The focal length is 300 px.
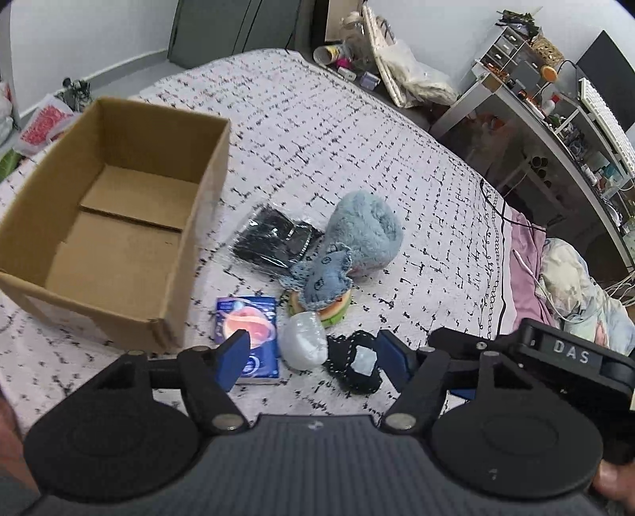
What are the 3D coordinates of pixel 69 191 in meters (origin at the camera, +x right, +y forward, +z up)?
(-0.231, 0.199, 0.069)

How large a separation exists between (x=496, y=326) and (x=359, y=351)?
0.27 metres

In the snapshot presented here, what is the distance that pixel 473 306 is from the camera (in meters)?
0.35

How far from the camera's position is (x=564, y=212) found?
0.76m

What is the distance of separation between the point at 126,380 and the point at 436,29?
116.5 centimetres

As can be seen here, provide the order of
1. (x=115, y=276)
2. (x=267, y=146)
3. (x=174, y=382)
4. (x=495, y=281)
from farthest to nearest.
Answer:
(x=495, y=281), (x=267, y=146), (x=115, y=276), (x=174, y=382)

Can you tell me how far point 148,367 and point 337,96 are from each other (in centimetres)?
59.0

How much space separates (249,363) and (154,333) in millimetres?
82

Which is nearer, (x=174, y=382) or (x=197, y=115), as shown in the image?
(x=174, y=382)

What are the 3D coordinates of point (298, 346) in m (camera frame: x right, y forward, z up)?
(-0.012, 0.206, -0.058)

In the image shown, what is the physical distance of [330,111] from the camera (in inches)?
18.89

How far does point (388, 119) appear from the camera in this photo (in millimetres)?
554

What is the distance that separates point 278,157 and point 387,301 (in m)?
0.22

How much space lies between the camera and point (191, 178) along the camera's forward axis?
0.29 meters

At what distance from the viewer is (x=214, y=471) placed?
0.04 meters

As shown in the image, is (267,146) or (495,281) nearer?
(267,146)

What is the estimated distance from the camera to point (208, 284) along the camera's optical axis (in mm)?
255

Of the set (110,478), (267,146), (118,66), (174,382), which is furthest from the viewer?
(118,66)

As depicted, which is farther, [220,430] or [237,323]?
[237,323]

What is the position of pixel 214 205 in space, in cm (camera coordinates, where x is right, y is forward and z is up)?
(-9.2, 25.5, 5.5)

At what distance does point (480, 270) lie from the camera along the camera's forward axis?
15.55 inches

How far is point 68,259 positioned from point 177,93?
0.30 m

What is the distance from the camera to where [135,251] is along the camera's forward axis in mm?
236
